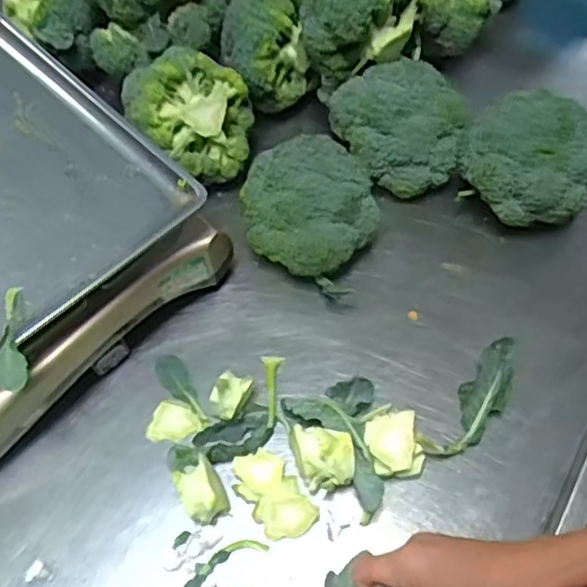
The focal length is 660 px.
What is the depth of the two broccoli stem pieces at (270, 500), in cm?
55.3
